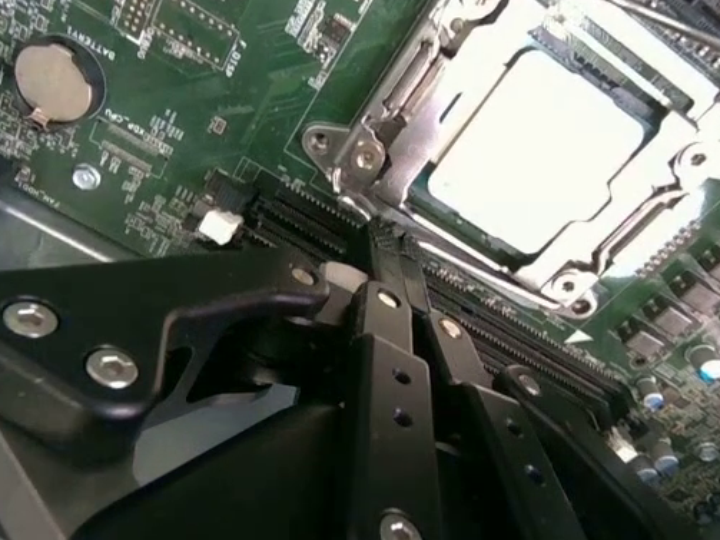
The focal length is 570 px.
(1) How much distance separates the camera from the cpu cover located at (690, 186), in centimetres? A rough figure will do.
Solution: 15 centimetres
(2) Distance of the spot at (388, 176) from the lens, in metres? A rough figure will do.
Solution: 0.15 metres
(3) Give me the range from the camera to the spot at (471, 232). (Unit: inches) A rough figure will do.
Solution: 6 inches
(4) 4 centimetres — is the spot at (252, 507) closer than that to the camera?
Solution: No
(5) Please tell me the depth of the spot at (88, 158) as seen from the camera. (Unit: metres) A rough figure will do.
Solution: 0.16 metres
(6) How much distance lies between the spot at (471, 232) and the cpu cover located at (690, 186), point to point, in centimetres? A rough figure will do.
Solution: 6 centimetres
